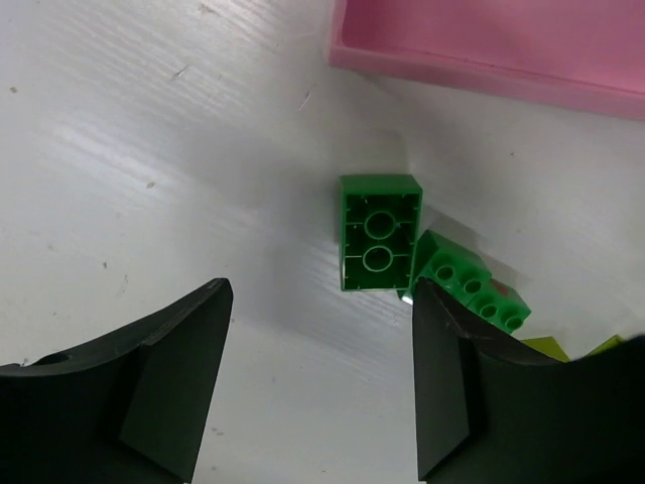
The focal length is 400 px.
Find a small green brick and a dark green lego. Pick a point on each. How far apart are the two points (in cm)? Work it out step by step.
Small green brick: pixel (498, 305), depth ~ 18.6 cm
Dark green lego: pixel (381, 204), depth ~ 16.3 cm
Difference across the image ~ 7.4 cm
Depth difference = 18.6 - 16.3 = 2.3 cm
Total distance = sqrt(difference across the image**2 + depth difference**2) = sqrt(7.4**2 + 2.3**2) = 7.7 cm
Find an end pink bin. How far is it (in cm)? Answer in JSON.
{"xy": [571, 54], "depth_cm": 15.1}
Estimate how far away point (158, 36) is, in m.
0.145
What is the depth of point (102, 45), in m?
0.146
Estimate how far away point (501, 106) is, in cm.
16.2
